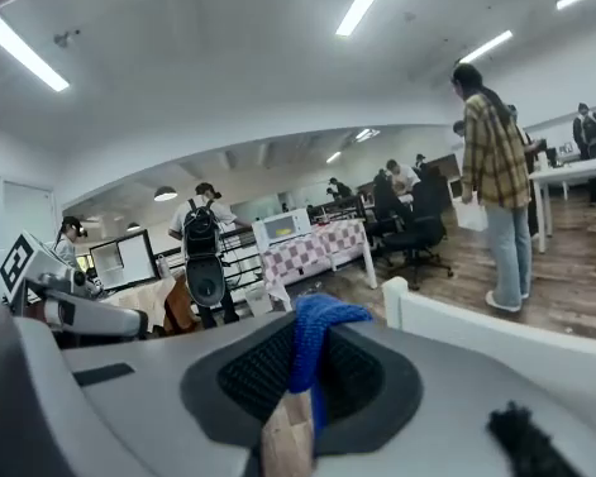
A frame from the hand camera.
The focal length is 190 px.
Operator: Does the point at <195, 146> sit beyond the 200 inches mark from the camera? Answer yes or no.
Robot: no
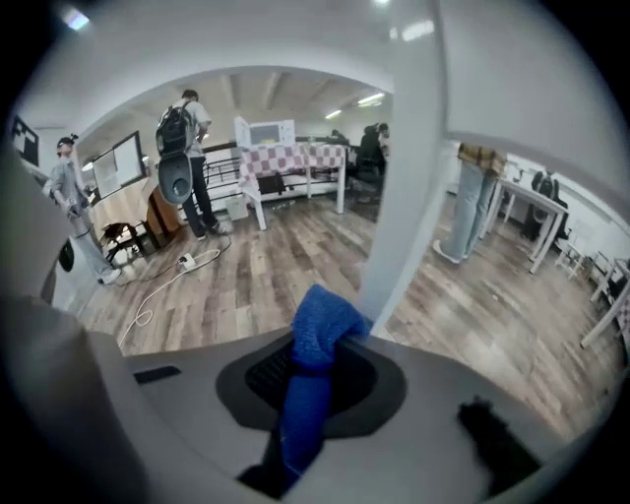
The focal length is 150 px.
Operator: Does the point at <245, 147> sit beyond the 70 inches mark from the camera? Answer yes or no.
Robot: no
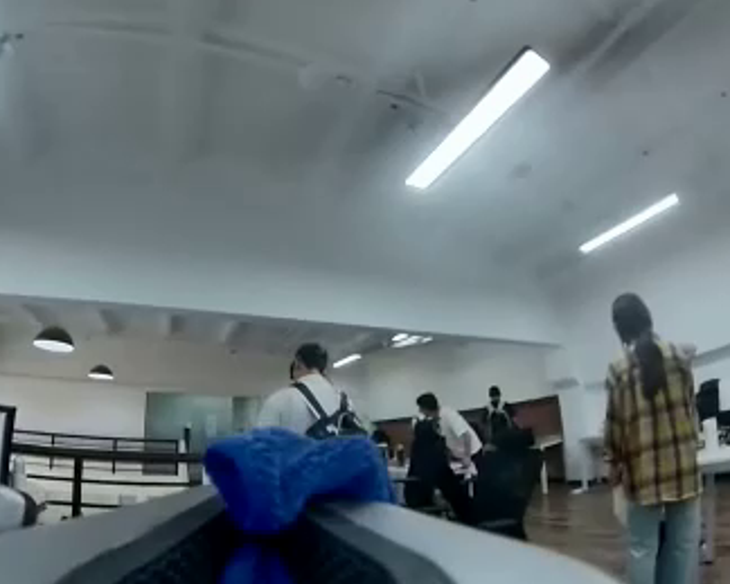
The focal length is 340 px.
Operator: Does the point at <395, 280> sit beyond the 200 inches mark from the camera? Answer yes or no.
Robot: no
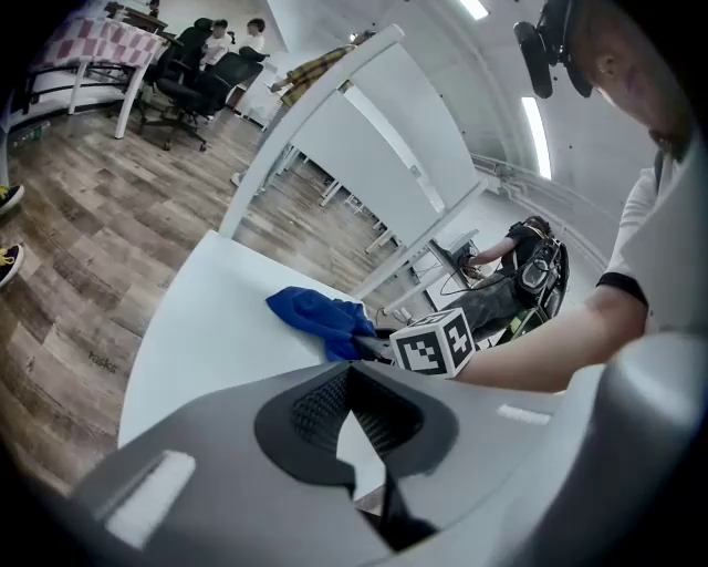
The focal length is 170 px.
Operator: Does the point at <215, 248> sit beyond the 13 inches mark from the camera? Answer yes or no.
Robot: no
